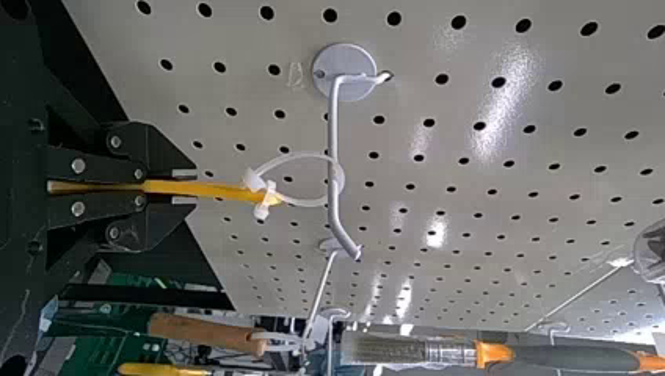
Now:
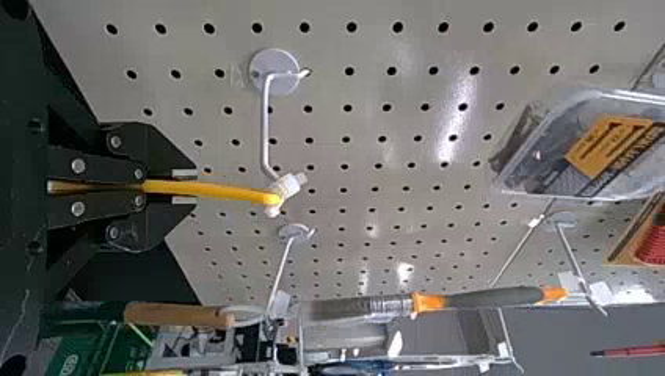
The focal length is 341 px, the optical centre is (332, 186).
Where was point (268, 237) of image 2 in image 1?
[308, 247]
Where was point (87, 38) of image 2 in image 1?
[113, 17]
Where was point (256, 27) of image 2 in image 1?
[329, 14]
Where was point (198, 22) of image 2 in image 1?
[254, 6]
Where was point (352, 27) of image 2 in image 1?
[459, 22]
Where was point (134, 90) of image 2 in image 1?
[168, 83]
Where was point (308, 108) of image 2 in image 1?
[379, 119]
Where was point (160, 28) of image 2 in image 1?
[204, 10]
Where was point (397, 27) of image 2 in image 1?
[522, 25]
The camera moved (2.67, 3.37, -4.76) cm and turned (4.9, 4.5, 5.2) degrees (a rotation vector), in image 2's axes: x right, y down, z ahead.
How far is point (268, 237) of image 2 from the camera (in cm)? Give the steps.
Match in image 1: (308, 247)
Lens distortion: small
Corrected for the turn = (308, 247) rotated by (-4.9, -4.5, -5.2) degrees = (287, 281)
Shift in y = 281 − 237 = 44 px
Pixels from centre = 281 − 186 = 95 px
Depth = (focal length × move down − pixels from centre × move ahead) ÷ shift = (341 × 3.37 − 95 × (-4.76)) ÷ 44 = (1149.17 − (-452.2)) ÷ 44 = 1601.37 ÷ 44 = 36.4 cm
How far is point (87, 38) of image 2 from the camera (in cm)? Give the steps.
Match in image 1: (113, 17)
Lens distortion: small
Corrected for the turn = (113, 17) rotated by (-4.9, -4.5, -5.2) degrees = (68, 65)
Shift in y = 65 − 38 = 27 px
Pixels from centre = 65 − 186 = -121 px
Depth = (focal length × move down − pixels from centre × move ahead) ÷ shift = (341 × 3.37 − (-121) × (-4.76)) ÷ 27 = (1149.17 − 575.96) ÷ 27 = 573.21 ÷ 27 = 21.2 cm
